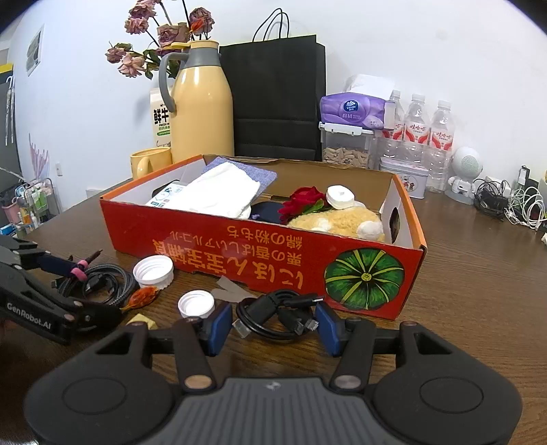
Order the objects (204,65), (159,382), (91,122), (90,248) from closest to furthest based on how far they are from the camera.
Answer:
(159,382) → (90,248) → (204,65) → (91,122)

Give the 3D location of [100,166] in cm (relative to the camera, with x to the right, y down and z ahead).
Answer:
(-83.1, -38.3, 96.4)

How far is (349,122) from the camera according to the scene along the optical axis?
1.445ft

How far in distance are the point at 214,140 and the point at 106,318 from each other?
16.07 inches

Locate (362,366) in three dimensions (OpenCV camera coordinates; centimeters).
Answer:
(2.5, 3.4, 6.3)

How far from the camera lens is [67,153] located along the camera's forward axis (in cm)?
103.0

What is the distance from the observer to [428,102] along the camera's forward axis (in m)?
0.45

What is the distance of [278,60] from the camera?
447 millimetres

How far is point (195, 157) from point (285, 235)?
0.30m

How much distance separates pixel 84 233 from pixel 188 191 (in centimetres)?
22.0

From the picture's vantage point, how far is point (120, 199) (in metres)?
0.27

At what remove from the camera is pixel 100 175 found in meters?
0.99

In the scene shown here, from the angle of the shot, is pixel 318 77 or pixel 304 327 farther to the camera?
pixel 318 77

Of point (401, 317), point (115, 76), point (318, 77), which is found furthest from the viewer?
point (115, 76)

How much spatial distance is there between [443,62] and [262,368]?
2.312ft

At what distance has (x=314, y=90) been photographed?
45.1 cm

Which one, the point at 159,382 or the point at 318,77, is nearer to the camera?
the point at 159,382

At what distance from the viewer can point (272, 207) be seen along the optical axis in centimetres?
31.3

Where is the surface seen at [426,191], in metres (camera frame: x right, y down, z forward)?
(0.365, -0.134, 0.522)

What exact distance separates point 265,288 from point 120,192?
0.711 ft

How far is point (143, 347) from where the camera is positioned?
2.81 inches

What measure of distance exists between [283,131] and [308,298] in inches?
18.67

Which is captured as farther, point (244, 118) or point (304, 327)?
point (244, 118)
